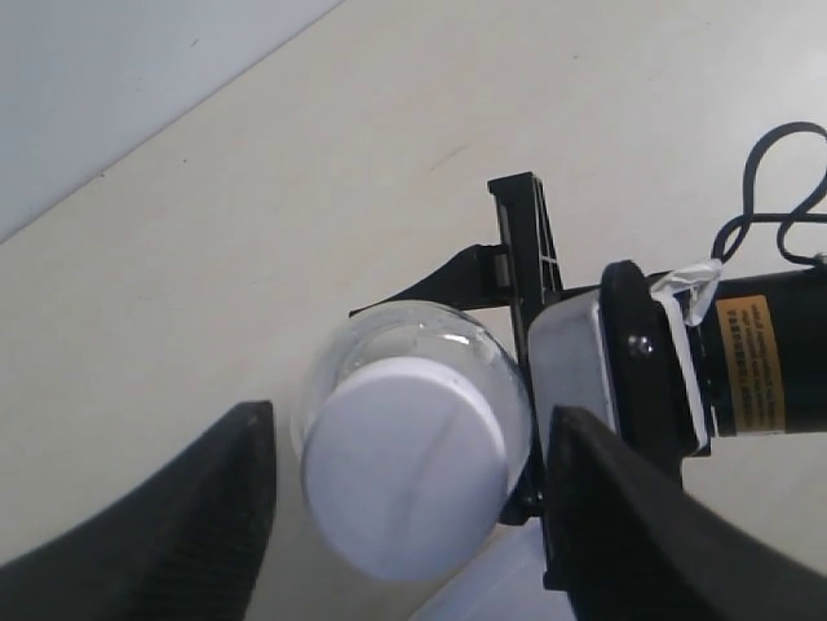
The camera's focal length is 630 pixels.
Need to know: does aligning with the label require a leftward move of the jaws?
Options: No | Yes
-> No
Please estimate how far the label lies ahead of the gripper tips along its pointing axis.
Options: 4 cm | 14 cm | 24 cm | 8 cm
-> 8 cm
